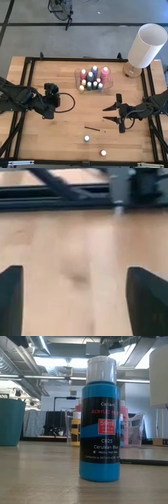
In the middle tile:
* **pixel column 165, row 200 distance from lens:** 66cm.
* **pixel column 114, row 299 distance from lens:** 49cm.
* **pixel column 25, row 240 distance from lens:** 60cm.
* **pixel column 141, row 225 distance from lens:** 63cm.
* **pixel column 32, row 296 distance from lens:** 49cm.
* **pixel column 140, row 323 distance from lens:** 10cm.
